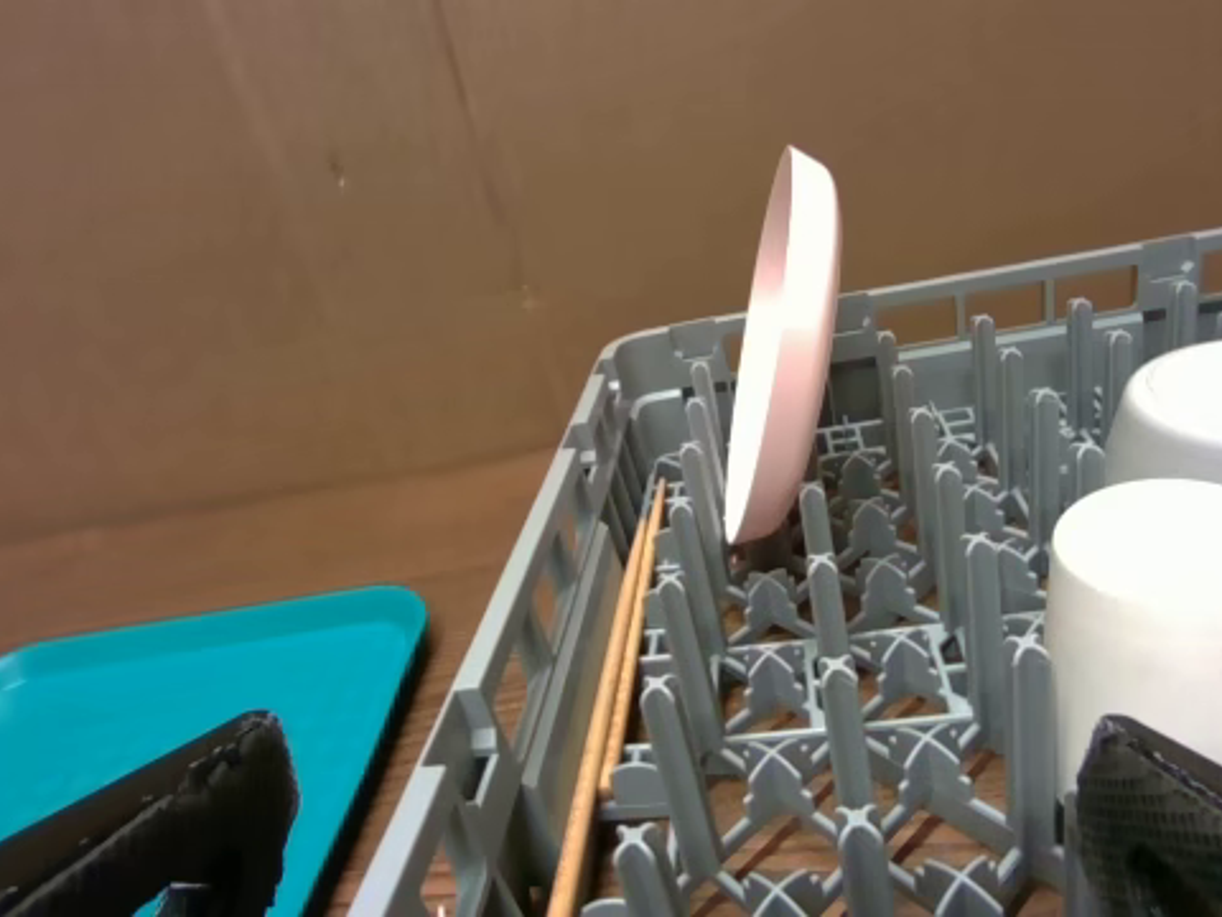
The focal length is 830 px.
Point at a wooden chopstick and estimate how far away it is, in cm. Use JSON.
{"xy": [584, 793], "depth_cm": 29.1}
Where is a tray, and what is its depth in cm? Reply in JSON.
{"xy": [82, 704], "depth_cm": 45.4}
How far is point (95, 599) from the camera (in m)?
0.579
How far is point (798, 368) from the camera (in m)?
0.300
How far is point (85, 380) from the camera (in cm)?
64.4
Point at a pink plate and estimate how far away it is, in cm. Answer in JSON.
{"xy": [787, 306], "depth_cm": 30.2}
